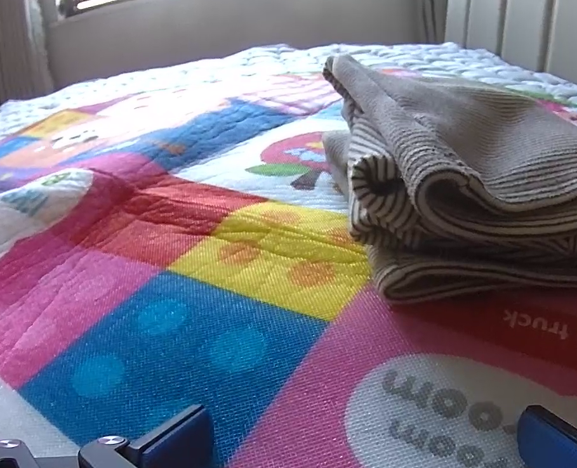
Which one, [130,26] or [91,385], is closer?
[91,385]

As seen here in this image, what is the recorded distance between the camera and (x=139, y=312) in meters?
0.211

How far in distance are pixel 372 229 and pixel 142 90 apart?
76.9 cm

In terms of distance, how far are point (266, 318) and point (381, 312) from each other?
48mm

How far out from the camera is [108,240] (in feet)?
0.929

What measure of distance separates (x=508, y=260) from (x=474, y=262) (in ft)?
0.058

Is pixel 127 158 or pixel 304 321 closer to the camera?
pixel 304 321

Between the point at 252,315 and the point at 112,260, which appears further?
the point at 112,260

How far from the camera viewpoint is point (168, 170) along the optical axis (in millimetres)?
359

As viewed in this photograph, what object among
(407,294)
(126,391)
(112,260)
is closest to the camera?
(126,391)

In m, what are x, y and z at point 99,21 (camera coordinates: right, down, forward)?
(-0.871, -0.972, 1.878)

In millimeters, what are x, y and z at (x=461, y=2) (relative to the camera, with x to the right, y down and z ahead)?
(439, -646, 1126)

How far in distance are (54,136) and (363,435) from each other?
0.636 m

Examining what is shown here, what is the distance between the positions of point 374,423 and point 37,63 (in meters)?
2.214

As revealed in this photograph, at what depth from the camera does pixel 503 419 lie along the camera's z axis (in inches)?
5.50

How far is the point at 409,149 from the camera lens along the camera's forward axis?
17.5 cm

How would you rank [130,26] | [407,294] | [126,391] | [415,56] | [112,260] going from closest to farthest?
[126,391]
[407,294]
[112,260]
[415,56]
[130,26]

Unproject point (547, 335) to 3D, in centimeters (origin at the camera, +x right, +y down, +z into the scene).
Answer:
(10.6, 4.0, 17.3)

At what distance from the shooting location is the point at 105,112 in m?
0.692

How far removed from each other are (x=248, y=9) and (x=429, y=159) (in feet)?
6.690

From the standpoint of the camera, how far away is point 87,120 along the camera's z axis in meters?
0.660

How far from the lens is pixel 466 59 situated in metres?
0.922

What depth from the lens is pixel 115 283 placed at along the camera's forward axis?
236 mm
